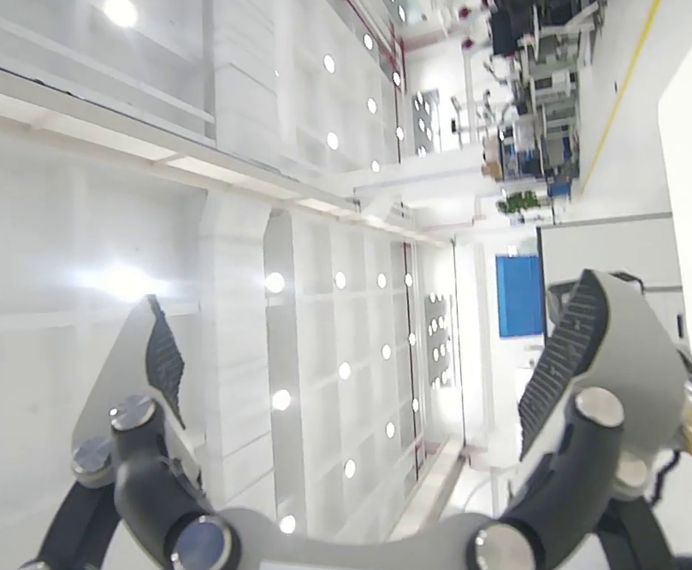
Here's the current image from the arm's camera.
Relative to the camera, the surface at (526, 49) sits at a depth of 14.4 feet.
Looking through the camera, the surface at (287, 237) is about 16.5 feet away.
Looking at the surface at (452, 341) and the surface at (325, 481), what sits nearer the lens is the surface at (325, 481).
Of the surface at (320, 273) and the surface at (606, 51), the camera is closer to the surface at (606, 51).
From the lens, the surface at (125, 26) is about 11.8 feet away.
Measured in 3D, the distance from the surface at (287, 237) to the surface at (452, 341) is 11.1 feet.
